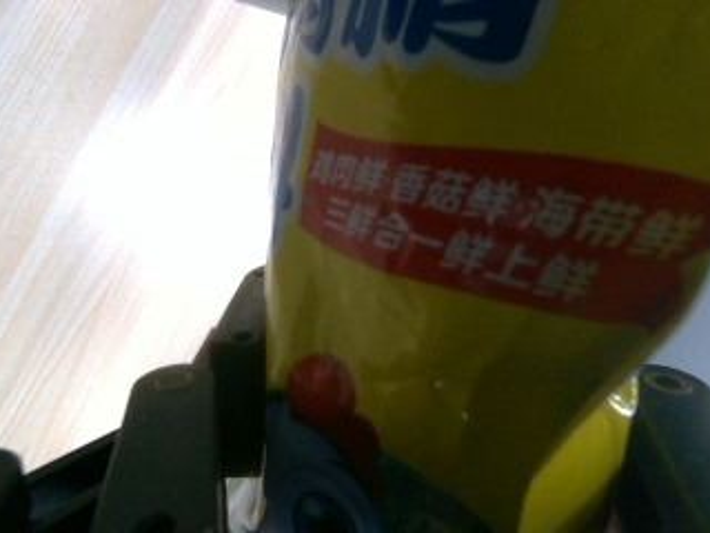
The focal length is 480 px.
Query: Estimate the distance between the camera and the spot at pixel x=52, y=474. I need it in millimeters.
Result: About 66mm
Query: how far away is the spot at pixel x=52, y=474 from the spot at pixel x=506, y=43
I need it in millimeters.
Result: About 79mm
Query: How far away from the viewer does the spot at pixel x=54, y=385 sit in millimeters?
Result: About 257mm
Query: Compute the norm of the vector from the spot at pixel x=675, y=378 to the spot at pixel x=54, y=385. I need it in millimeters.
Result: About 283mm
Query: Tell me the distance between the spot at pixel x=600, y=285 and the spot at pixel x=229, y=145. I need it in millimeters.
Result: About 304mm
